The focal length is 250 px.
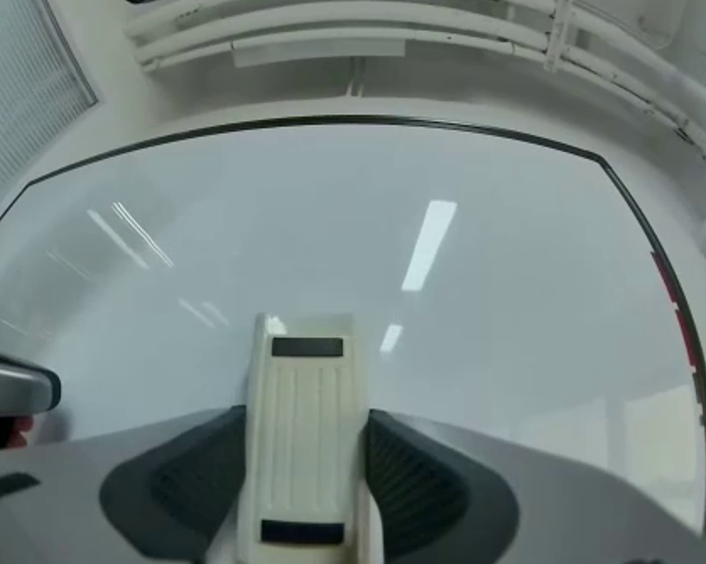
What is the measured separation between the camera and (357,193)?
21.5cm

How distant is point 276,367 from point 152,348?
0.110 metres

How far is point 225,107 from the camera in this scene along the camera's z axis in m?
1.091

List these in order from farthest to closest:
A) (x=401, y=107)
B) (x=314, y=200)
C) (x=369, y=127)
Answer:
(x=401, y=107), (x=369, y=127), (x=314, y=200)

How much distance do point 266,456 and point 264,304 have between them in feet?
0.309

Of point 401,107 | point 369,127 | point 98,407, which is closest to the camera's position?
point 98,407

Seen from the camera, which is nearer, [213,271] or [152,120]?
[213,271]

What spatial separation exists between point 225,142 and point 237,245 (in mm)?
193

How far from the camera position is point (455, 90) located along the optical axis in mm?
1136

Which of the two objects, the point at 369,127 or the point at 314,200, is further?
the point at 369,127

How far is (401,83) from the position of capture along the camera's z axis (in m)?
1.167

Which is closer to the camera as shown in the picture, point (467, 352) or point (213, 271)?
point (467, 352)

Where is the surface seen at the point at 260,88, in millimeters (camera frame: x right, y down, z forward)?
(-489, -1134, 1208)

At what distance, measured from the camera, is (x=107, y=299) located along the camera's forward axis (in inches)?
6.13

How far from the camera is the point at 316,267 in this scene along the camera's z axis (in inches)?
6.81

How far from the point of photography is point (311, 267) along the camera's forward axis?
0.173 meters

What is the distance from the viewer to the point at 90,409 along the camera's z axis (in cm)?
10.9

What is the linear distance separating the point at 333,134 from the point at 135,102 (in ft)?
4.904

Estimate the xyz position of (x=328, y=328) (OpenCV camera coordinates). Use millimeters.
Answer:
(-11, 21, 112)

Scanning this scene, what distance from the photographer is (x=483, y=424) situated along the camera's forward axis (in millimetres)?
135

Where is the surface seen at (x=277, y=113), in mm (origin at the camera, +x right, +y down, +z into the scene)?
(-307, -751, 978)

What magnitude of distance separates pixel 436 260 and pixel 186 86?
1.961m

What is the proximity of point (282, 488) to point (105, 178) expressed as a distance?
0.468 meters
